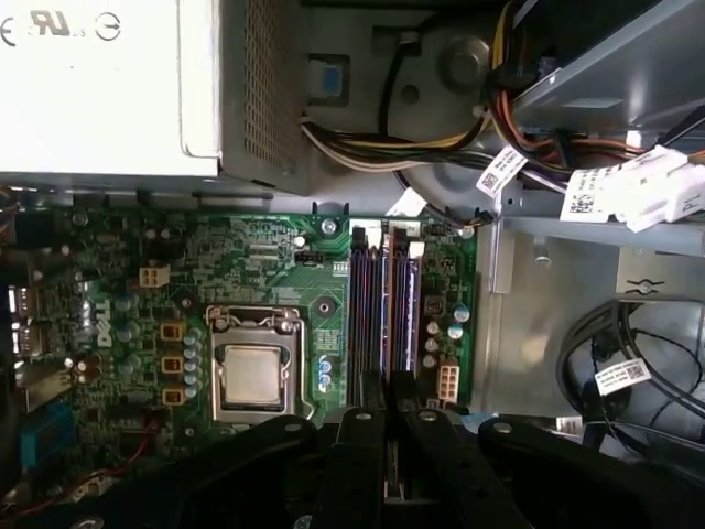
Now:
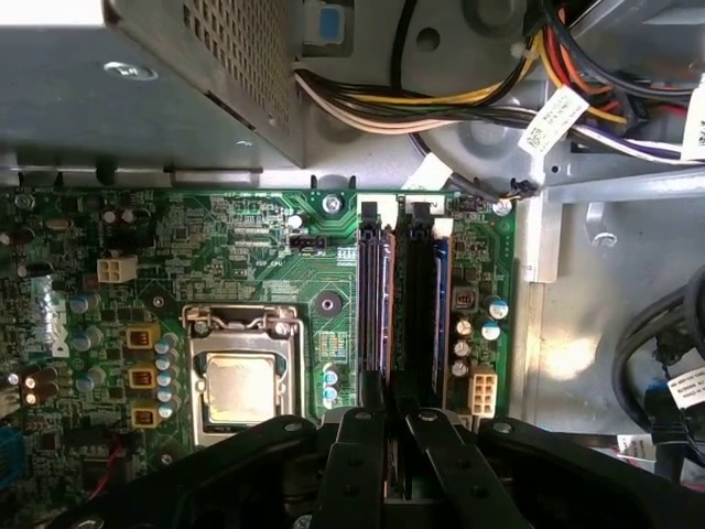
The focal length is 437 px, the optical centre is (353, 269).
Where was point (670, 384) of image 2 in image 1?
[596, 376]
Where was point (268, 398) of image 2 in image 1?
[274, 382]
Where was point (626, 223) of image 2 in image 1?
[570, 245]
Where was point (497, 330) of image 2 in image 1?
[460, 330]
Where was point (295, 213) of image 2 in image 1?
[299, 233]
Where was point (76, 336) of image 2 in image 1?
[119, 329]
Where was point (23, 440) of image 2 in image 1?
[72, 413]
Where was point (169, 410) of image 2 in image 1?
[193, 391]
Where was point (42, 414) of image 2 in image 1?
[88, 393]
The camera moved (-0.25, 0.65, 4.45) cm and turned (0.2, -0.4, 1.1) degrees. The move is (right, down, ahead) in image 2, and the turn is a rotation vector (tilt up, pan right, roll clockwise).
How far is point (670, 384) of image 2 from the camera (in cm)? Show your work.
Match in image 1: (596, 376)
Lens distortion: small
Without the rotation = (596, 376) rotated by (-0.2, 0.4, -1.1) degrees = (602, 373)
Shift in x = 602 - 670 = -68 px
Pixels from centre = 602 - 353 = 249 px
Depth = (focal length * move right - pixels from centre * move ahead) / shift = (437 * (-0.25) - 249 * 4.45) / (-68) = (-109.25 - 1108.05) / (-68) = -1217.3 / (-68) = 17.9 cm
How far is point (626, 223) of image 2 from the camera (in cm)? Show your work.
Match in image 1: (570, 245)
Lens distortion: small
Without the rotation = (570, 245) rotated by (-0.2, 0.4, -1.1) degrees = (573, 242)
Shift in x = 573 - 626 = -53 px
Pixels from centre = 573 - 353 = 220 px
Depth = (focal length * move right - pixels from centre * move ahead) / shift = (437 * (-0.25) - 220 * 4.45) / (-53) = (-109.25 - 979) / (-53) = -1088.25 / (-53) = 20.5 cm
